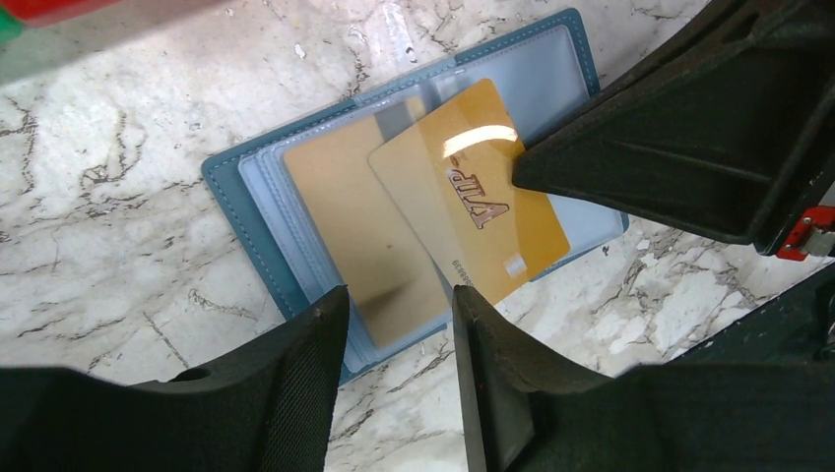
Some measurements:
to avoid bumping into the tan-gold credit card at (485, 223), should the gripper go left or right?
Left.
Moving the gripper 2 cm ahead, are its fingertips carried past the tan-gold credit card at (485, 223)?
Nope.
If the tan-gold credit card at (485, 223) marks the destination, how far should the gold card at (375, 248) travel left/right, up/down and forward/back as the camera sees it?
Right: 4.4 cm, up: 1.0 cm, forward: 1.3 cm.
